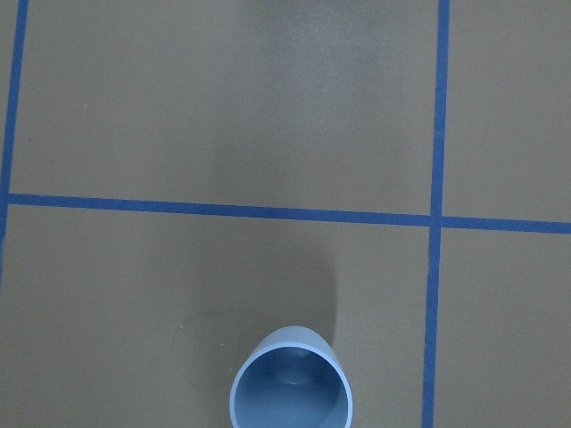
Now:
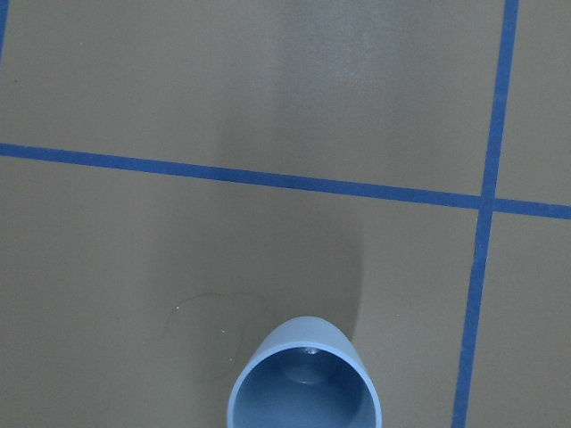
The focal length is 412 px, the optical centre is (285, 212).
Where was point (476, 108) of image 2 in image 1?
[421, 142]
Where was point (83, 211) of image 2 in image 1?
[93, 249]
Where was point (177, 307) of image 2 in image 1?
[180, 326]
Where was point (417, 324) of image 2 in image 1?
[386, 326]
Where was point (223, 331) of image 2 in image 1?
[220, 344]
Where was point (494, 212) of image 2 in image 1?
[442, 228]
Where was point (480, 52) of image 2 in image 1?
[420, 96]
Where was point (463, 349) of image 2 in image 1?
[425, 345]
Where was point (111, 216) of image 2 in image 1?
[118, 251]
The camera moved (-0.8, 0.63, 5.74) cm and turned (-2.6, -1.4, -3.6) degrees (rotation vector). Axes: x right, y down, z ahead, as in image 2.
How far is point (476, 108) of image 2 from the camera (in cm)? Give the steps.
Match in image 1: (421, 142)
Lens distortion: small
Corrected for the turn = (421, 142) rotated by (2.6, 1.4, 3.6) degrees = (438, 131)
Disparity in x = 438 - 476 = -38 px
Pixels from centre = 438 - 285 = 153 px
Depth = (focal length * move right - pixels from centre * move ahead) / disparity = (412 * (-0.8) - 153 * 5.74) / (-38) = (-329.6 - 878.22) / (-38) = -1207.82 / (-38) = 31.8 cm
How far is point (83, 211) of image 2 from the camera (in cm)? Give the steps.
Match in image 1: (93, 249)
Lens distortion: small
Corrected for the turn = (93, 249) rotated by (2.6, 1.4, 3.6) degrees = (104, 218)
Disparity in x = 104 - 83 = 21 px
Pixels from centre = 104 - 285 = -181 px
Depth = (focal length * move right - pixels from centre * move ahead) / disparity = (412 * (-0.8) - (-181) * 5.74) / 21 = (-329.6 - (-1038.94)) / 21 = 709.34 / 21 = 33.8 cm
